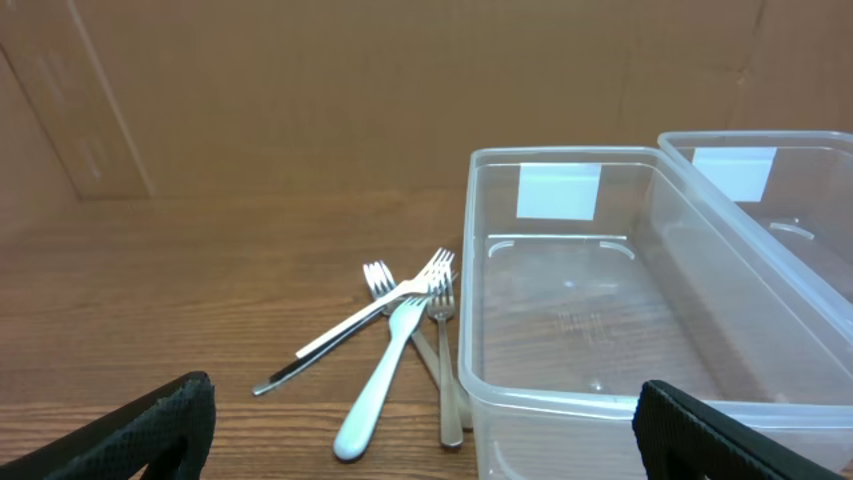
<question>Horizontally in the frame, is the hand to the right or left of the metal fork at pixel (x=443, y=306)?</question>
<answer>left</answer>
<question>Is 52 cm of forward travel too little to carry the fingertips to the point where they line up with the white plastic fork at pixel (x=416, y=286)? True or false?</question>
<answer>False</answer>
<question>Which horizontal direction in the frame should the gripper slide to line up with the white plastic fork at pixel (x=416, y=286)?</question>
<answer>left</answer>
<question>Can you tell me whether moving the gripper 60 cm forward would leave its fingertips short of the metal fork at pixel (x=443, y=306)? True or false?</question>
<answer>False</answer>
